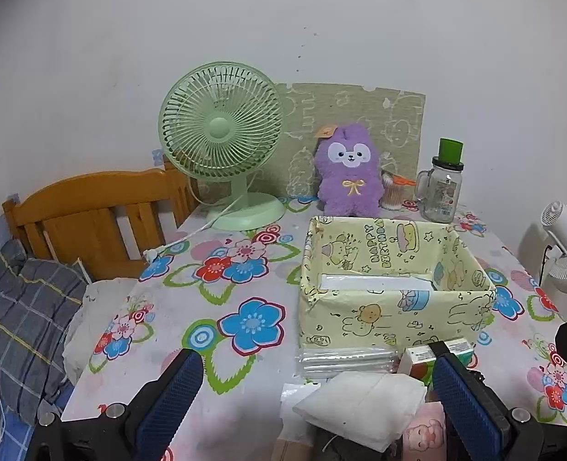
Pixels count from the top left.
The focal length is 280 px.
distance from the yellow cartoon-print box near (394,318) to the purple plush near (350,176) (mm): 384
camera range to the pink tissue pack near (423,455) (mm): 152
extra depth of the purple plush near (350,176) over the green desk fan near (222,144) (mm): 114
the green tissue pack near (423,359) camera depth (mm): 210
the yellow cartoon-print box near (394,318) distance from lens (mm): 233
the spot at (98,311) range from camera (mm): 502
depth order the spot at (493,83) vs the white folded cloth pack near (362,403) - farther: spot at (493,83)
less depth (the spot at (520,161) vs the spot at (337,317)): spot at (337,317)
